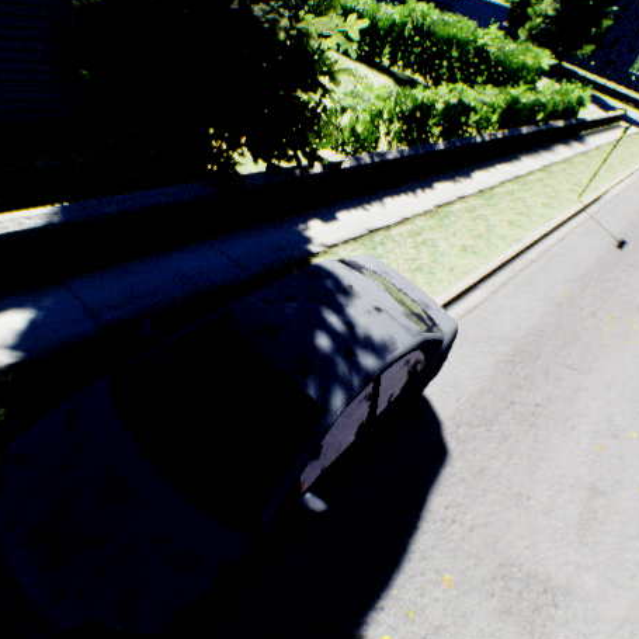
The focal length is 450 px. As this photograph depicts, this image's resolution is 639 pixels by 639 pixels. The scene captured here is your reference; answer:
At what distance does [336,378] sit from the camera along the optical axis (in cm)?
371

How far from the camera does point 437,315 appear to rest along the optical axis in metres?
5.50

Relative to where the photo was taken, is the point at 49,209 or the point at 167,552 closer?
the point at 167,552

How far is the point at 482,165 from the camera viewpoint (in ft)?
46.9

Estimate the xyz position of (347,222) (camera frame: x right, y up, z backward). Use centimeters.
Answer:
(57, 193, -896)

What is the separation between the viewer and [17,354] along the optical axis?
4.82 metres

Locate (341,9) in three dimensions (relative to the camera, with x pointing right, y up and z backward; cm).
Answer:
(112, 1511, -2185)

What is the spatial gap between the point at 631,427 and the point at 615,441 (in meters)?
0.58

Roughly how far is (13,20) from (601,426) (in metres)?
11.2

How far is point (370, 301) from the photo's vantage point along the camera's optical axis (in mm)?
4512

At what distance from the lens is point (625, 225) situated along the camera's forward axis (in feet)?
46.2

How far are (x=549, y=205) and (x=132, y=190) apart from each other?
11.4 meters

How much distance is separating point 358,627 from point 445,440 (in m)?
2.45

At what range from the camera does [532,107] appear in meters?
18.5

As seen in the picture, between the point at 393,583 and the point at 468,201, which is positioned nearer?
the point at 393,583

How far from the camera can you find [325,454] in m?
3.60

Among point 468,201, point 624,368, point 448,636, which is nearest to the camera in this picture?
point 448,636

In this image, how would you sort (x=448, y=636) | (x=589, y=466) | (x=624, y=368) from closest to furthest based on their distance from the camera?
(x=448, y=636) → (x=589, y=466) → (x=624, y=368)

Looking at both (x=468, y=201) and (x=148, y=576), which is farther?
(x=468, y=201)

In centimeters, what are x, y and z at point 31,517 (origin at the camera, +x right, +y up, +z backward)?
(-186, -129, -296)

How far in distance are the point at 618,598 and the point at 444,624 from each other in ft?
6.90

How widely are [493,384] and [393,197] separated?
5491 mm

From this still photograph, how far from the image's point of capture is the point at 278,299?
13.5ft
